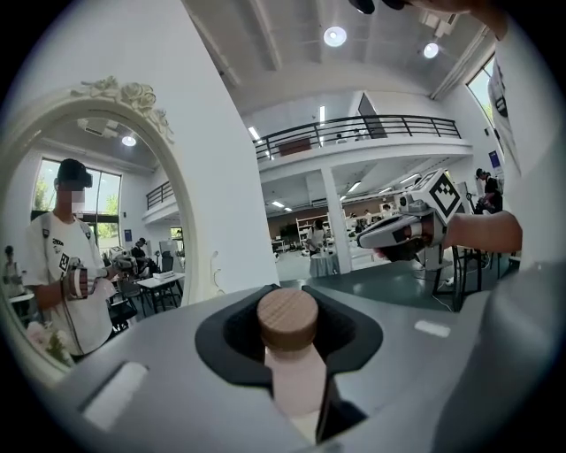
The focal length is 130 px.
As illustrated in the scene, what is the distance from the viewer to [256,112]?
3256mm

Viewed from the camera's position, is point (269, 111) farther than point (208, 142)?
Yes

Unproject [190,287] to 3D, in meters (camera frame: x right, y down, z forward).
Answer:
(-0.257, 0.171, 0.304)

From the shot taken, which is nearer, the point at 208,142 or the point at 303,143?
the point at 208,142

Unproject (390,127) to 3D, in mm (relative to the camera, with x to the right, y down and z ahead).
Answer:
(2883, -2640, 2550)

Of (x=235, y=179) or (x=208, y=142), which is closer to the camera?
(x=208, y=142)

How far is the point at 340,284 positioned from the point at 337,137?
338.9 cm

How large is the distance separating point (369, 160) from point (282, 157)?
2005 millimetres

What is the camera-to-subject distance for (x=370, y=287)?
1789 mm

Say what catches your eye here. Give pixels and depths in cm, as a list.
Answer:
- bottle (287, 333): 7.1 cm

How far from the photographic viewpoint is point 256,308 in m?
0.084

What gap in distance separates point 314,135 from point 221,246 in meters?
3.481

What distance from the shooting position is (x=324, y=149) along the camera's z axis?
2.656 metres

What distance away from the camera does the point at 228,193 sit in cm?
55.3

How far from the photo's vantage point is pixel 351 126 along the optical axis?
2883 millimetres

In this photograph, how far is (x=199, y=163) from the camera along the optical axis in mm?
378

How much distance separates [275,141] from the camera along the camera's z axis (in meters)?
3.022

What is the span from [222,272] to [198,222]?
7.44 inches
